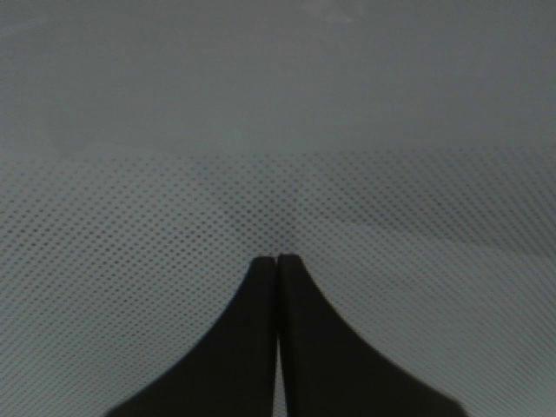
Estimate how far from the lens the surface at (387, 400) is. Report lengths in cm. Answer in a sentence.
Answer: From the lens, the surface at (387, 400) is about 5.8 centimeters away.
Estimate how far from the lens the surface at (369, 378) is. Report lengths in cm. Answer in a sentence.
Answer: From the lens, the surface at (369, 378) is about 6.5 centimeters away.
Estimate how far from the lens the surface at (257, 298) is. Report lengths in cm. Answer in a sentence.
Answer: From the lens, the surface at (257, 298) is about 9.3 centimeters away.
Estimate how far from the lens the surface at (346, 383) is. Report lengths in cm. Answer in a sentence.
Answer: From the lens, the surface at (346, 383) is about 6.3 centimeters away.
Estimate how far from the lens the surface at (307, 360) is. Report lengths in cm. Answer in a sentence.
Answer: From the lens, the surface at (307, 360) is about 7.1 centimeters away.
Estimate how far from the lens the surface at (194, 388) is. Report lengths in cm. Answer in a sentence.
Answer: From the lens, the surface at (194, 388) is about 6.3 centimeters away.
